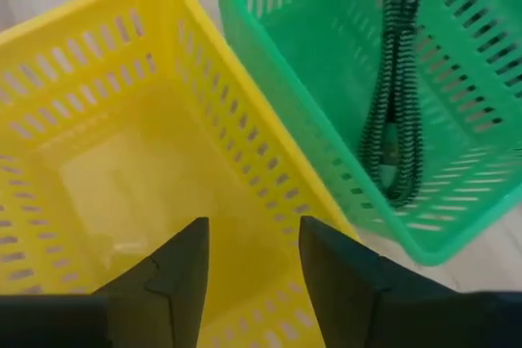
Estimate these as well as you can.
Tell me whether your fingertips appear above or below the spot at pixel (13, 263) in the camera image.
In the camera image, the fingertips are above the spot at pixel (13, 263).
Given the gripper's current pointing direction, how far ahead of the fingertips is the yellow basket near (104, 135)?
The approach-axis offset between the TCP and the yellow basket near (104, 135) is 6.4 centimetres.
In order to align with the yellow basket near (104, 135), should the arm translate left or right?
Measured against the claw, the yellow basket near (104, 135) lies left.
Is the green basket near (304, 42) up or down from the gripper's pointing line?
In the end effector's frame, pointing straight at the green basket near (304, 42) requires the gripper to move up.
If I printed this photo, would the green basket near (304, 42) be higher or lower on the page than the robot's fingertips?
In the photo, the green basket near (304, 42) appears higher than the robot's fingertips.
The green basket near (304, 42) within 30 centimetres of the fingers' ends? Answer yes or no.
Yes
